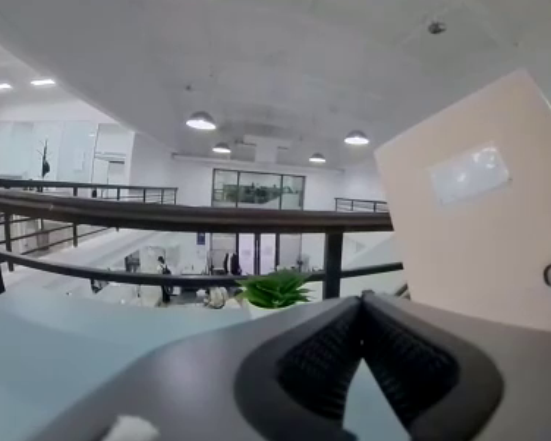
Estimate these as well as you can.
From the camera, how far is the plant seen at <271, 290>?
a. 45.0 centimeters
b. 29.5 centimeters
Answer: a
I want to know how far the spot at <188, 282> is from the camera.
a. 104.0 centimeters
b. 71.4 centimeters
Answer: b
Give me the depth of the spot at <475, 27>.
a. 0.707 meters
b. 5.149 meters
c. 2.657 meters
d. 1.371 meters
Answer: d
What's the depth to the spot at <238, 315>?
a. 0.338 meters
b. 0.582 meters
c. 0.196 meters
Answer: b
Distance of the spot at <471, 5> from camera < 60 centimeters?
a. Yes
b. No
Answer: b
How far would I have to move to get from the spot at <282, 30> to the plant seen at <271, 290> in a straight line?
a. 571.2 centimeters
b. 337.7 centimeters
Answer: b
